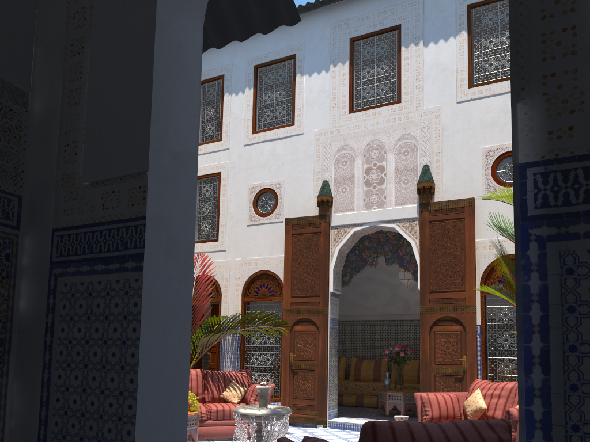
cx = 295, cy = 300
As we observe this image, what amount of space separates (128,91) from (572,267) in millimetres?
1056

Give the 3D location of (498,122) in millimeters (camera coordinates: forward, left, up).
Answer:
(5304, -2141, 1877)

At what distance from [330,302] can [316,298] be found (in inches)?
6.8

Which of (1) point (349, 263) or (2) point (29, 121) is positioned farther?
(1) point (349, 263)

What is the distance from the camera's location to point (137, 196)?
1191 millimetres

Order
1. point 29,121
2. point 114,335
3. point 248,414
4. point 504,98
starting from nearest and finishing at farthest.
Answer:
1. point 114,335
2. point 29,121
3. point 248,414
4. point 504,98

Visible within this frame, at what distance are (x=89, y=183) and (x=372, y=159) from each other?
5045 millimetres

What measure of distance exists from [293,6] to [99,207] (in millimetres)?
1159

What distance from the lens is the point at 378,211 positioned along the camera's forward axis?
581cm

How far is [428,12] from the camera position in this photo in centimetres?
578

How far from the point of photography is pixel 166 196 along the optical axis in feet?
3.35

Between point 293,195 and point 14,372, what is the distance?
529cm

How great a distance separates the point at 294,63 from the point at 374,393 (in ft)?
15.2

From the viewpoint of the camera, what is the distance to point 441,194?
217 inches

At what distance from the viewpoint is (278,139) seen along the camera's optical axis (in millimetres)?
6561

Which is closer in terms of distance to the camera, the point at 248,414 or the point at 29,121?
the point at 29,121

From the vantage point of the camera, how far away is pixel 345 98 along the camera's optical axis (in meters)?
6.15

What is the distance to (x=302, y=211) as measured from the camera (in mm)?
6285

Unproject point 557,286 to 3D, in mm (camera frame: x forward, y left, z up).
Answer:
(765, -398, 21)

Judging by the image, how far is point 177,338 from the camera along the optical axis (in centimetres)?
104

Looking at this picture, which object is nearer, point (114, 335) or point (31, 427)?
point (114, 335)

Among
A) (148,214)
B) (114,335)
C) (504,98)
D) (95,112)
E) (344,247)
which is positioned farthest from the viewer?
(344,247)

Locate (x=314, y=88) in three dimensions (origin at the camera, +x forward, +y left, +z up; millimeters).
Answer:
(6382, -244, 2680)
